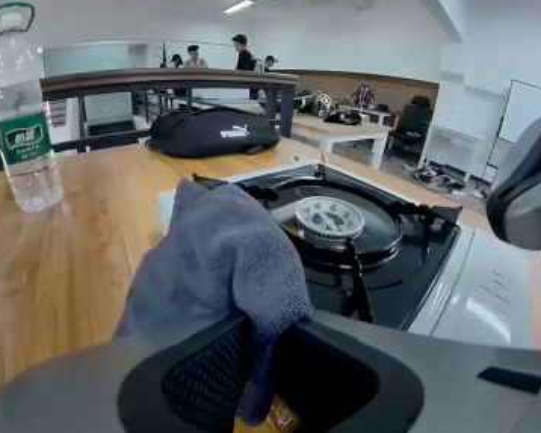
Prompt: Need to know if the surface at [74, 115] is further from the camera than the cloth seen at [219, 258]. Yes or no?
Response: yes

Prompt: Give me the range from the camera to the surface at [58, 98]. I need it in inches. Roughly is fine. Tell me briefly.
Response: Somewhere near 19 inches.

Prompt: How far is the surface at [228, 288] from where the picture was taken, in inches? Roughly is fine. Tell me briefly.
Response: 4 inches from the camera.

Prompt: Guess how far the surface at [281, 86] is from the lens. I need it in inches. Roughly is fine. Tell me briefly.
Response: 40 inches.

